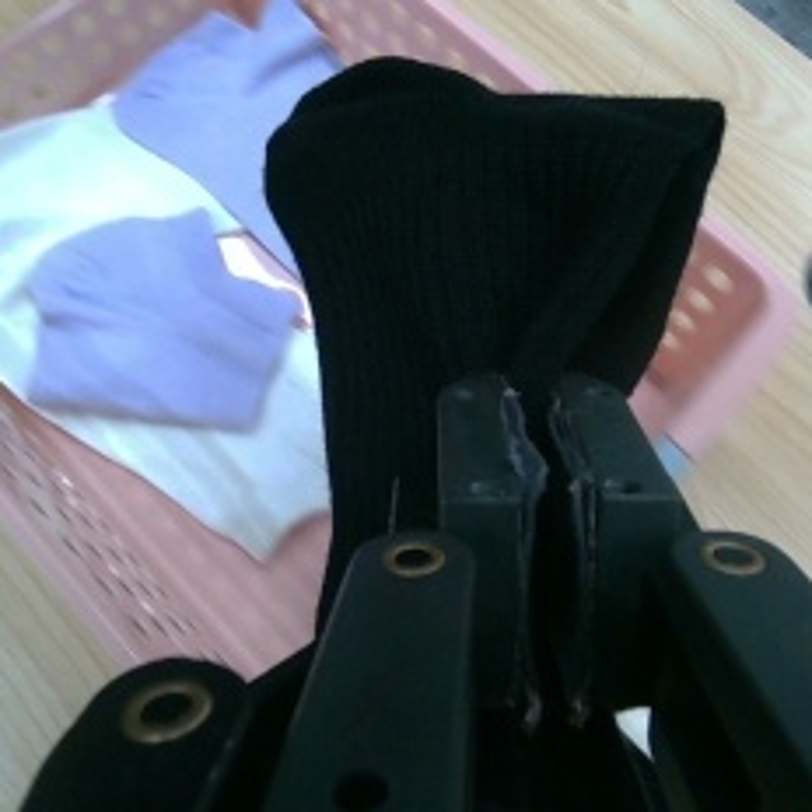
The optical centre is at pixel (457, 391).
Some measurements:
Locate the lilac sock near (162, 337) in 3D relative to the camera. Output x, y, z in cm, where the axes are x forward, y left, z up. (28.9, 11.2, 2.0)
